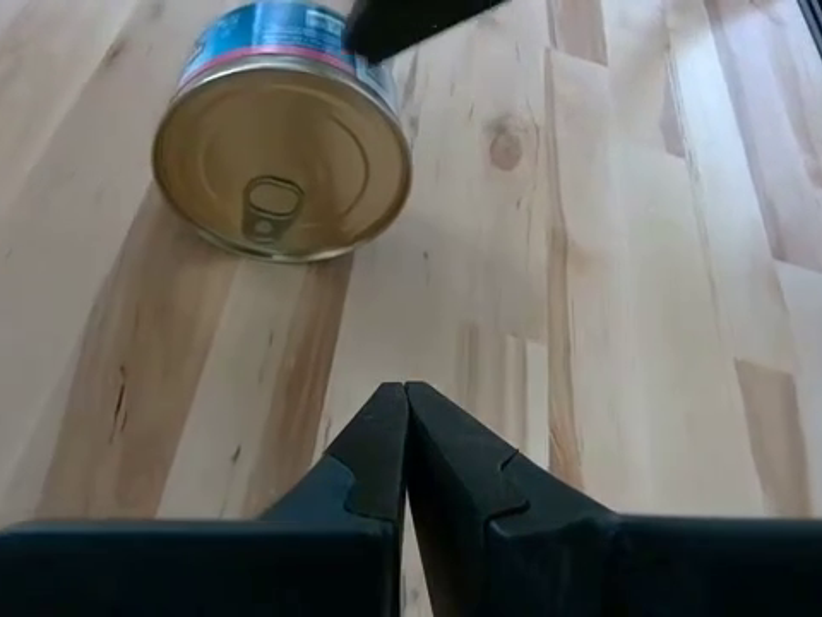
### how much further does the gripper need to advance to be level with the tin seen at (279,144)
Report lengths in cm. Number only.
8.9

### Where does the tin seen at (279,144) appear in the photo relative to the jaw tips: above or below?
above

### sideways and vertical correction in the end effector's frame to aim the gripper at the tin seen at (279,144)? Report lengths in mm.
left: 35 and up: 45

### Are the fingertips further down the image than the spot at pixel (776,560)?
no

